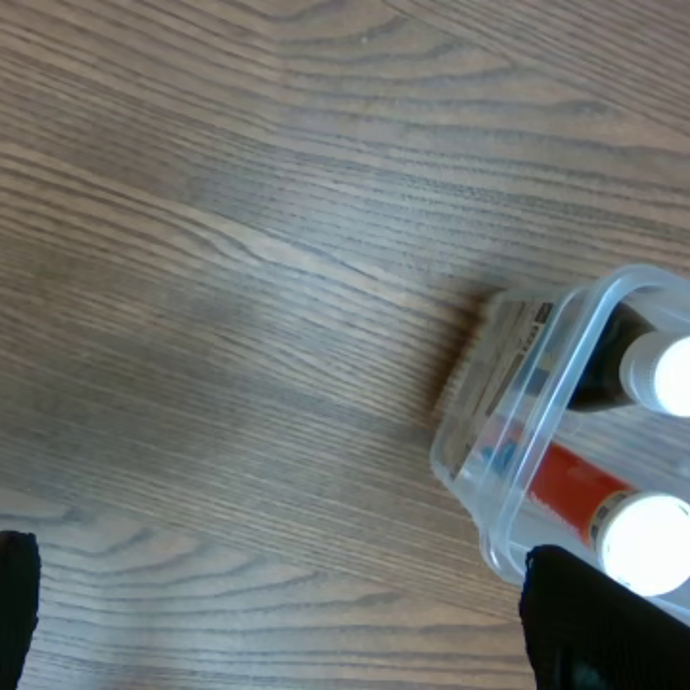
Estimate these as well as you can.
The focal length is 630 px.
[request] What distance along the pointing axis separates the jaws from the dark bottle at <662, 370>? Use metres.
[reply] 0.124
[request] Operator question: is the dark bottle at <662, 370> to the gripper's left in this view? Answer yes or no.
[reply] no
